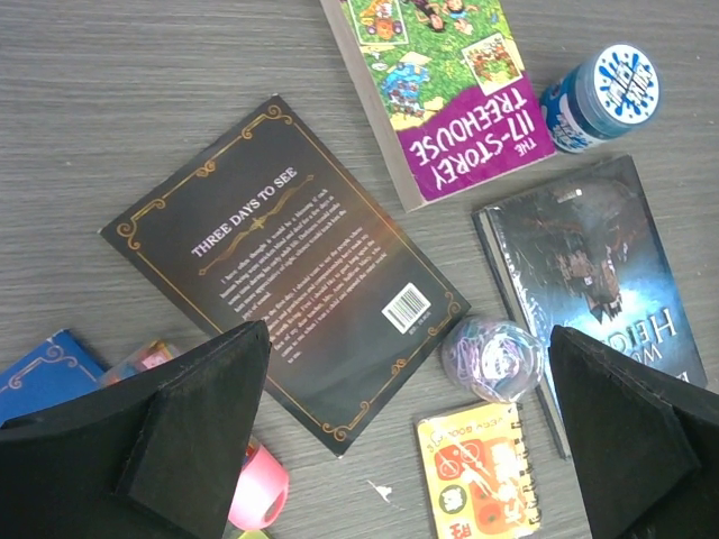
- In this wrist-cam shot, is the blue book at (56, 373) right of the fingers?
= No
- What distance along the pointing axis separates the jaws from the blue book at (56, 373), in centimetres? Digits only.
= 5.6
